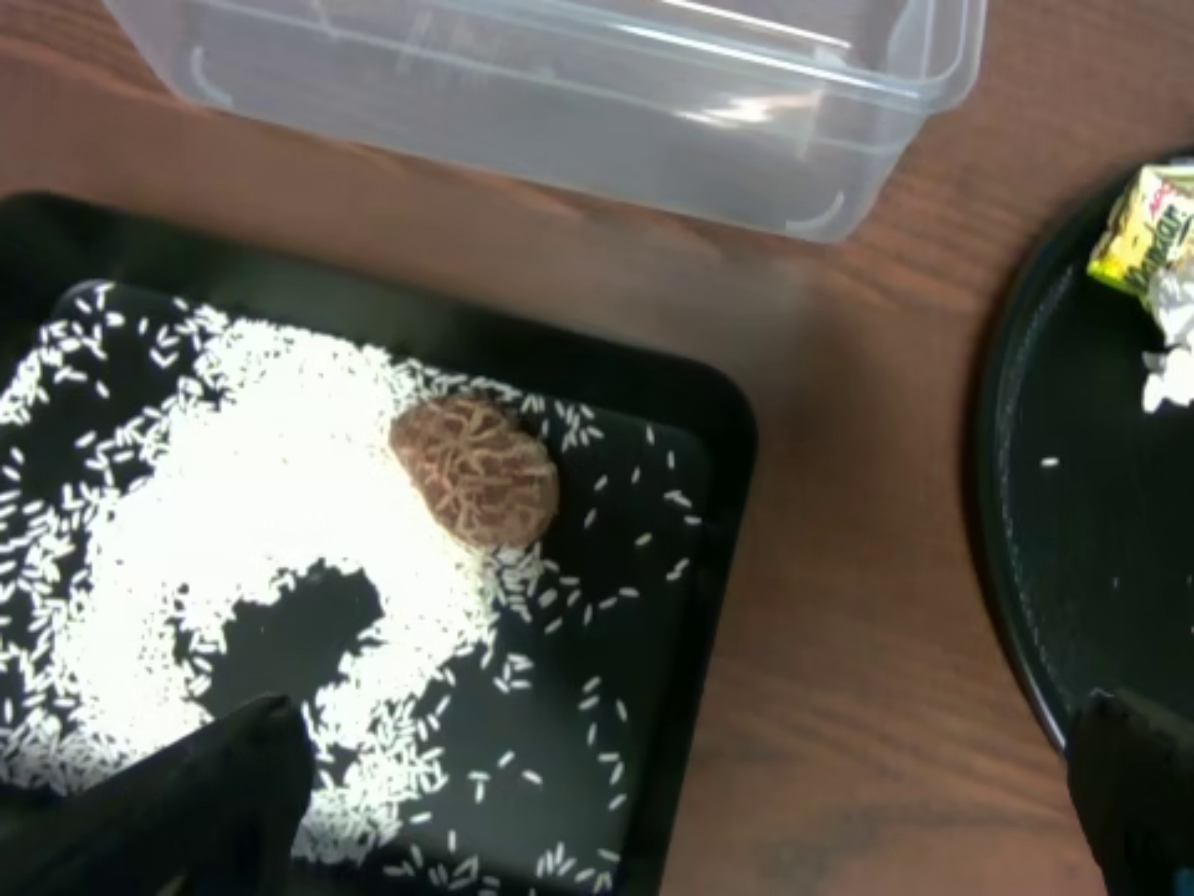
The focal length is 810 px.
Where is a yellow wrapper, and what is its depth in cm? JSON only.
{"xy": [1152, 232], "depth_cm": 32.4}
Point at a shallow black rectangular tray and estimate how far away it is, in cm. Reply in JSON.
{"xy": [36, 245], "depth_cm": 27.9}
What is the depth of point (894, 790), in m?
0.27
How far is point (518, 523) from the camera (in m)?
0.27
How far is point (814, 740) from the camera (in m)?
0.28
